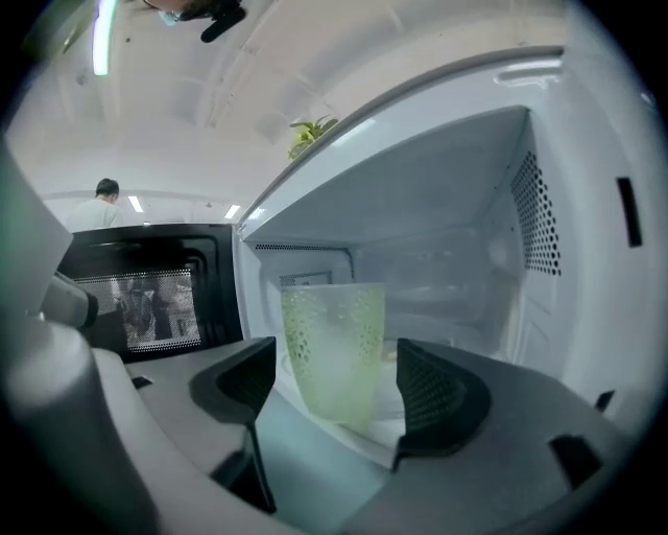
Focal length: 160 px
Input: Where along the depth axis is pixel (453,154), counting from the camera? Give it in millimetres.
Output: Around 61 millimetres.
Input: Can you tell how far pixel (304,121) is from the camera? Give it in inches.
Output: Around 7.0 inches.
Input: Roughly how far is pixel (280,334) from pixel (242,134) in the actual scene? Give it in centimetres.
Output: Around 356.7 centimetres.
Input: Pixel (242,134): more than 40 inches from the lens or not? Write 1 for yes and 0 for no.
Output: 1
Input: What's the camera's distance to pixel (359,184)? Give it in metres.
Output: Around 0.097 metres.
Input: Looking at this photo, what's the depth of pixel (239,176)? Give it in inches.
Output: Around 92.0 inches.
